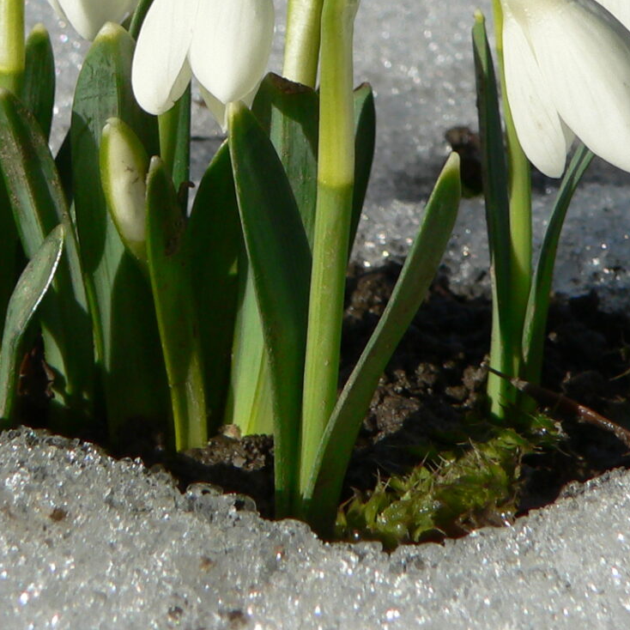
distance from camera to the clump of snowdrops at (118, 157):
22 cm
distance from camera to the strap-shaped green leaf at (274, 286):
22 cm
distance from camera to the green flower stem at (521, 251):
24 cm
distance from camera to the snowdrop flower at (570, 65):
20 cm
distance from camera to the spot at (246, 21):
20 cm
